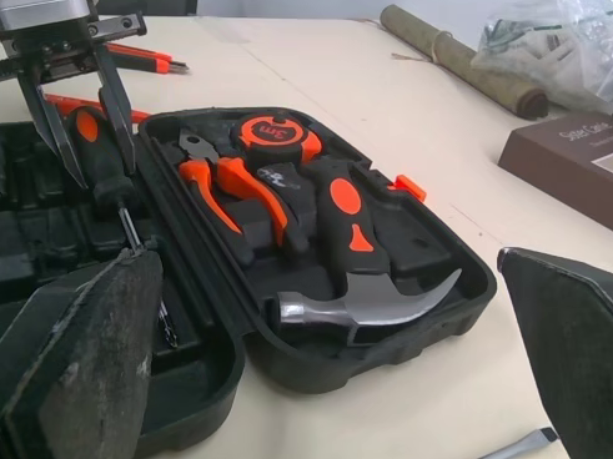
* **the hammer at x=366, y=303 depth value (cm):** 24
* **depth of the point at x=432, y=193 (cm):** 40
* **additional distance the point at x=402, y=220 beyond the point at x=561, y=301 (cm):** 23
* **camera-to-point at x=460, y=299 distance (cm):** 26
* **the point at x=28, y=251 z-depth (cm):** 23
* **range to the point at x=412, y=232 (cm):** 30
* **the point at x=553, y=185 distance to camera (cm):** 43
